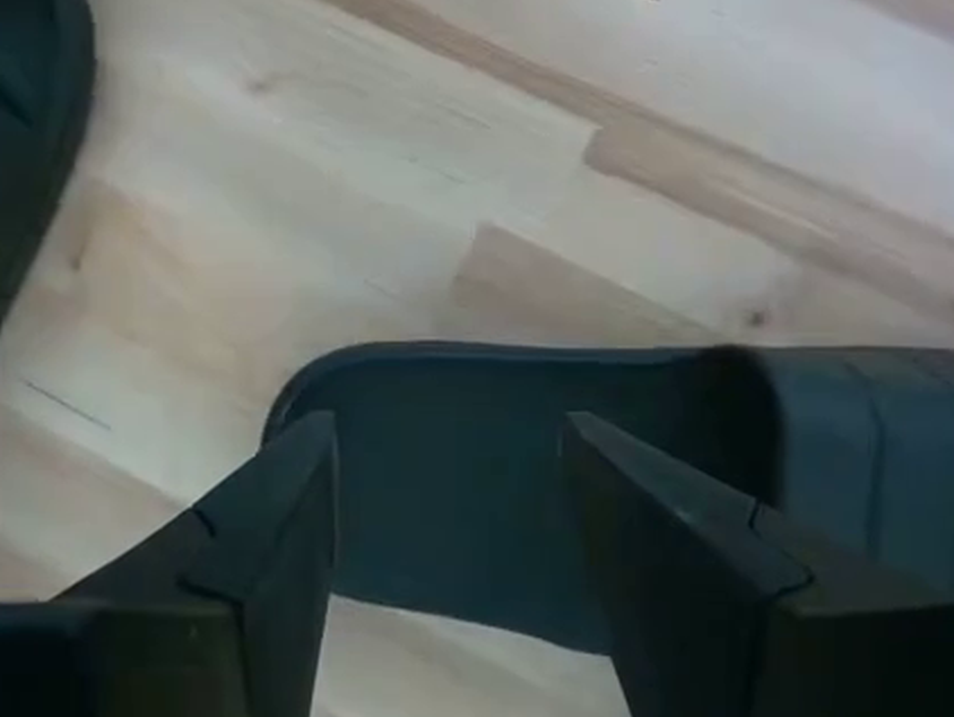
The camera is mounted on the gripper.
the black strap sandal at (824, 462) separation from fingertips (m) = 0.123
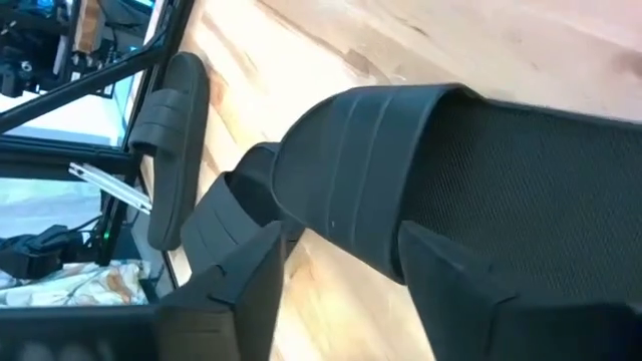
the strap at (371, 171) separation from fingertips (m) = 0.051
